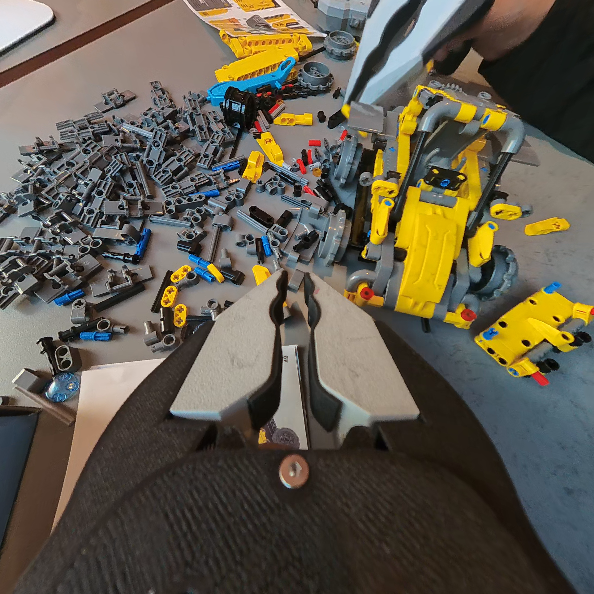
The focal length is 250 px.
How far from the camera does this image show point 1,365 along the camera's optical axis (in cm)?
14.6

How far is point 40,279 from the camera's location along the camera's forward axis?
0.162 metres

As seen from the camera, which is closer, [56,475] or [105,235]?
[56,475]

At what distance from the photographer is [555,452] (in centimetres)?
15.5

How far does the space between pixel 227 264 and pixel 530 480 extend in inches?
9.14

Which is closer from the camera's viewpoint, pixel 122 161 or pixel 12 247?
pixel 12 247

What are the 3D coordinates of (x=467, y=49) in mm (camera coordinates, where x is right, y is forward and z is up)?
(179, 261, 259)

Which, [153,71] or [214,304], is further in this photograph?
[153,71]

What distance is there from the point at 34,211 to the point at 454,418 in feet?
0.871

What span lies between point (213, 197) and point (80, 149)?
0.352 ft

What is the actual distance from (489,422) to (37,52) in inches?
20.66

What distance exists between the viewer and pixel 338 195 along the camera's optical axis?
0.724ft

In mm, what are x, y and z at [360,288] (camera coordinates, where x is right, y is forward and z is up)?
(41, 159, 5)

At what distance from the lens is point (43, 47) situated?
0.864 feet

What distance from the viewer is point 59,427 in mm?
137

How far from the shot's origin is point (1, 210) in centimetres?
17.9

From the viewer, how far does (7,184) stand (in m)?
0.194
